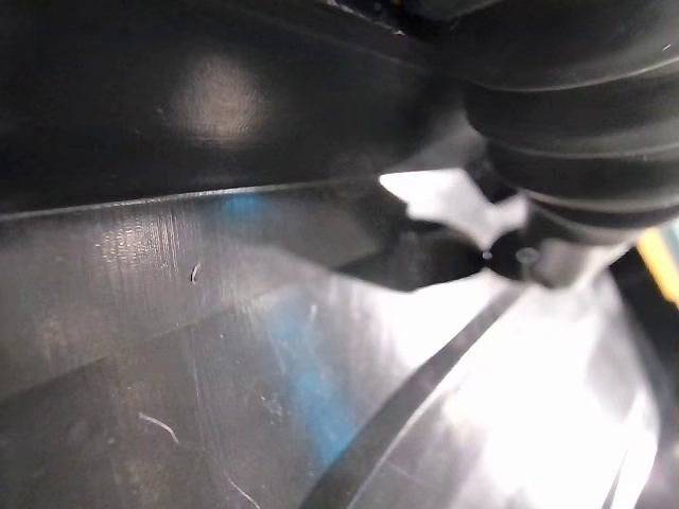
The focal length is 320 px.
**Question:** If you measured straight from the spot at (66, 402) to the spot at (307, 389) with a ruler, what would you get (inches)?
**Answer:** 2in

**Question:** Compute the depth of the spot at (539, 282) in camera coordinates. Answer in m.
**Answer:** 0.14m

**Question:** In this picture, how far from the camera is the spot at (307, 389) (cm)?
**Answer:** 10cm

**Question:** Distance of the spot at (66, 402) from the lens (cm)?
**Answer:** 7cm

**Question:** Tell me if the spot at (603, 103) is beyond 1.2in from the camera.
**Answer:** yes

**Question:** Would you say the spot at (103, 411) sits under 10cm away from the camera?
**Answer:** yes

